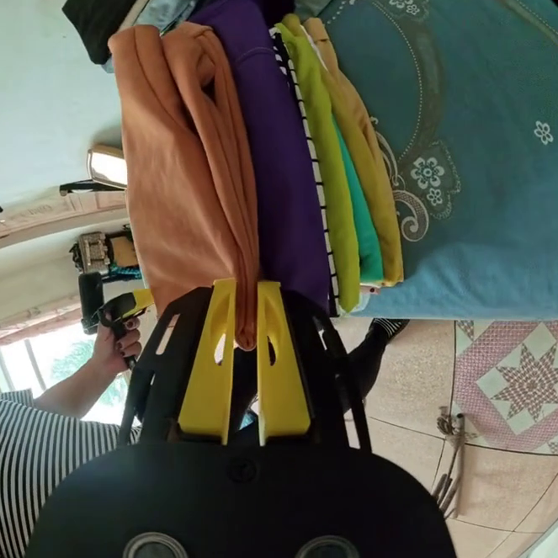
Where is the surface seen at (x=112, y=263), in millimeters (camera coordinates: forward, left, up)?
(3642, 3016, 326)

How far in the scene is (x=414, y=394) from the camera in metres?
1.439

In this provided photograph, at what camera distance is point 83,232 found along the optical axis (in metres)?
3.135

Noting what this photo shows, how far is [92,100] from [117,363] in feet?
5.483

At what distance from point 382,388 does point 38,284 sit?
240.05 inches

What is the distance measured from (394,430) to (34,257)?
6052mm

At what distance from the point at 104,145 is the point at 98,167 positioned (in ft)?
0.906

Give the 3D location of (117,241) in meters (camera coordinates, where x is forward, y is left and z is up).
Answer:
(3.759, 2.997, 0.750)

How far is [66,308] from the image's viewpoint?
12.140 ft

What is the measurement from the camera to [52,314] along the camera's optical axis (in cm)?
353.6

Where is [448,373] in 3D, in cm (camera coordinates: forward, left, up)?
(126.8, -112.1, -58.3)

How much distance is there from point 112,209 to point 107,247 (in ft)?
2.760

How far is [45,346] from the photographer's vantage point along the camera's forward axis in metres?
3.447

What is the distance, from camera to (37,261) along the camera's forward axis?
128.59 inches

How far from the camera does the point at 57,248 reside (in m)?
3.218

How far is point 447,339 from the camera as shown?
1259mm

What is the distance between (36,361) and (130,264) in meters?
3.345

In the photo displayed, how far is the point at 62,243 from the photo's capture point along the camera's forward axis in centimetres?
313.6
